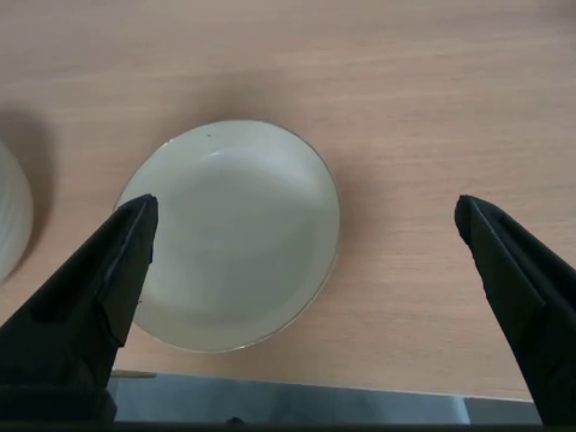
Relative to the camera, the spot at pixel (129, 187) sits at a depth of 0.252 m.
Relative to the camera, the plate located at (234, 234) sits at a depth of 0.253 m.
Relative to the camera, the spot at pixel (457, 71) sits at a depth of 0.261 m.
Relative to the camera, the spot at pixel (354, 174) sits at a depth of 0.250 m.
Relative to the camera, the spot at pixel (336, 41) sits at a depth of 0.293 m.
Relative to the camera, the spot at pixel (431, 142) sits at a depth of 0.247 m.
